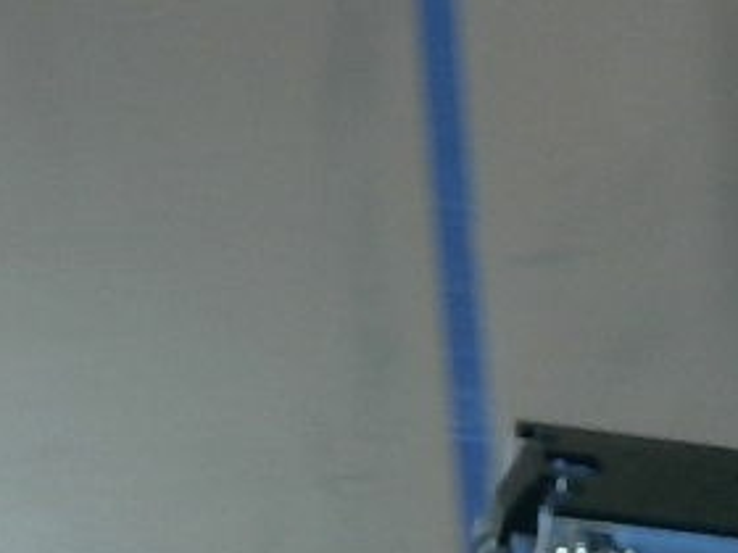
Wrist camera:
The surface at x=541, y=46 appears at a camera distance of 292 mm.
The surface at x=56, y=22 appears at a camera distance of 296 mm.
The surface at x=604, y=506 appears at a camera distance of 122 mm.
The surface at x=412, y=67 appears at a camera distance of 294 mm.
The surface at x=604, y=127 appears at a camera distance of 293 mm.
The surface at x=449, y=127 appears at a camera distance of 294 mm.
